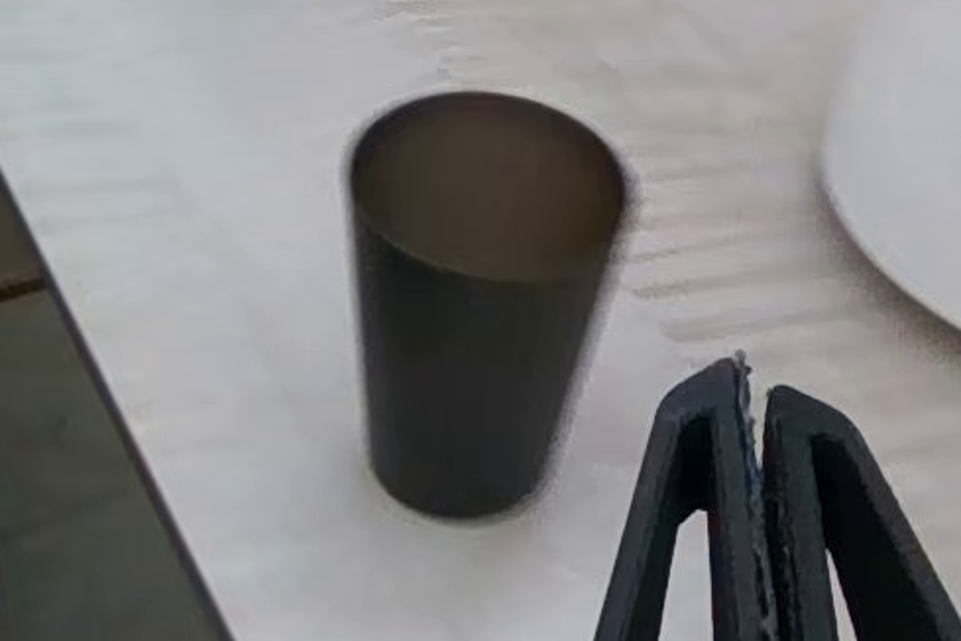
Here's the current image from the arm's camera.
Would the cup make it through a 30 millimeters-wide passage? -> No.
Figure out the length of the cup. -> 133 millimeters.
